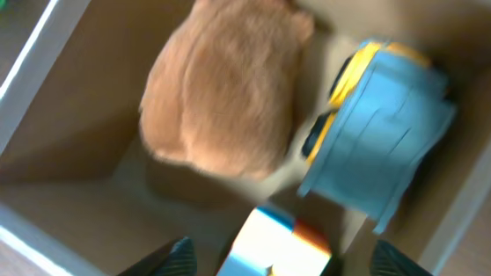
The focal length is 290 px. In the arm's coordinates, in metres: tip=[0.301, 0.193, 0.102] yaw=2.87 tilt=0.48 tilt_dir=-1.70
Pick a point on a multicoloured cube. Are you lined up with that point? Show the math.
Multicoloured cube: at (278, 257)
Going straight down, the gripper lands at: (287, 229)
Offset right in the image ~ -0.004 m
Offset up in the image ~ -0.014 m
Image right, in the arm's axes = (cos(yaw), sin(yaw)) = (cos(2.87), sin(2.87)) = (-0.963, 0.268)
Image up, in the arm's axes = (-sin(yaw), cos(yaw)) = (-0.268, -0.963)
Move = offset right * image right + offset up * image up = -0.004 * (-0.963, 0.268) + (-0.014) * (-0.268, -0.963) = (0.008, 0.012) m
New position = tip + move = (0.301, 0.193) + (0.008, 0.012) = (0.309, 0.205) m
Distance to move = sqrt(0.008**2 + 0.012**2) = 0.014 m
Lined up (within 0.02 m)? 0.014 < 0.02, so yes
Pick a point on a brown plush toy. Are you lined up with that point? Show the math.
Brown plush toy: at (217, 101)
Going straight down, the gripper lands at: (287, 229)
Offset right in the image ~ -0.030 m
Offset up in the image ~ 0.061 m
Image right, in the arm's axes = (cos(yaw), sin(yaw)) = (cos(2.87), sin(2.87)) = (-0.963, 0.268)
Image up, in the arm's axes = (-sin(yaw), cos(yaw)) = (-0.268, -0.963)
Move = offset right * image right + offset up * image up = -0.030 * (-0.963, 0.268) + 0.061 * (-0.268, -0.963) = (0.013, -0.067) m
New position = tip + move = (0.301, 0.193) + (0.013, -0.067) = (0.314, 0.126) m
Distance to move = sqrt(0.013**2 + (-0.067)**2) = 0.068 m
Lined up (within 0.02 m)? 0.068 >= 0.02, so no
